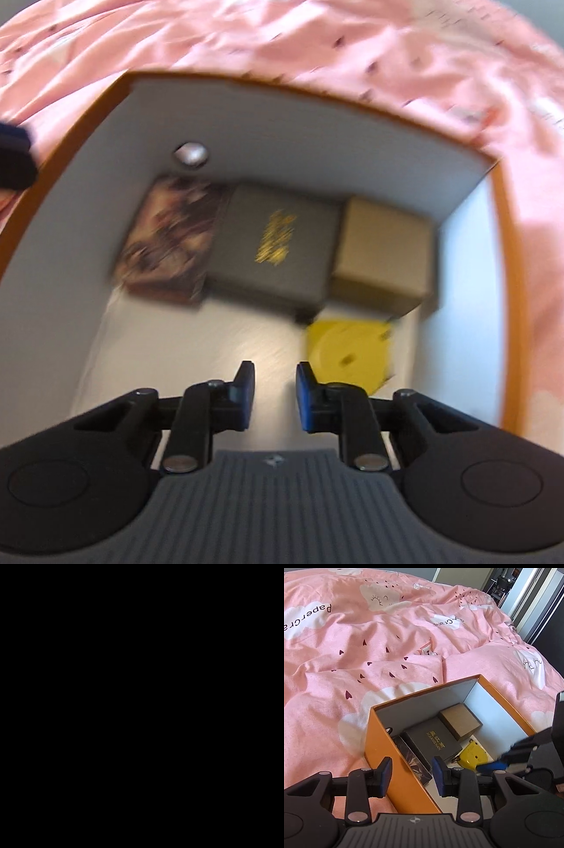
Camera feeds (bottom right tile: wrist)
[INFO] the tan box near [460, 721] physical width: 6 centimetres
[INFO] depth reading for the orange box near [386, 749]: 20 centimetres
